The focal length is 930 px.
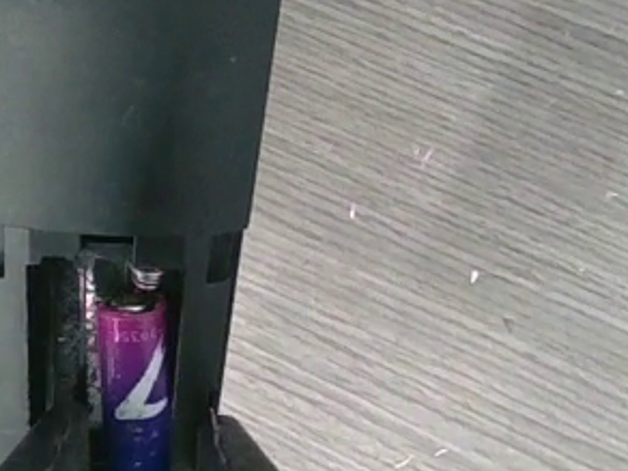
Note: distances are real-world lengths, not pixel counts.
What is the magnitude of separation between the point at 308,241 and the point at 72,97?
147 mm

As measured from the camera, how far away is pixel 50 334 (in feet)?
0.42

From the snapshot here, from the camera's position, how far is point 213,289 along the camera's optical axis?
0.13 metres

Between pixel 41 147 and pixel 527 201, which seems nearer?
pixel 41 147

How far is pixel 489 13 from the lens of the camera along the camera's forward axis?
0.759 ft

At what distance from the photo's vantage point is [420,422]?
255 millimetres

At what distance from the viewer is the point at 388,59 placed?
0.24 m

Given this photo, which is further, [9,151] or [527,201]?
[527,201]

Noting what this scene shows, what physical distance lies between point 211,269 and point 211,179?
15mm

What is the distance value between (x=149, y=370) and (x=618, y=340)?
0.15 meters

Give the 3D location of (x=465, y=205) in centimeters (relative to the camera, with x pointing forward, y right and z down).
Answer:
(24.1, 3.6, -0.7)

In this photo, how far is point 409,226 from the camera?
24.5 cm

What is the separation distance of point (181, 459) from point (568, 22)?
143mm

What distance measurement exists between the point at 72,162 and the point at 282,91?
13.8 centimetres

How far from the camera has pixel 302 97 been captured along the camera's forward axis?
0.803ft

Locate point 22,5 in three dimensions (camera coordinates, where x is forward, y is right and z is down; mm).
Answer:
(103, -33, -26)

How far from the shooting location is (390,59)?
23.8cm

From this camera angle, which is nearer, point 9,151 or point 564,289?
point 9,151

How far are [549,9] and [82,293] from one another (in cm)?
14.5

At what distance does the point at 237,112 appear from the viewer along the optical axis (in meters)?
0.12

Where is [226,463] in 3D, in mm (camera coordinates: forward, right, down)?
(113, -11, 28)
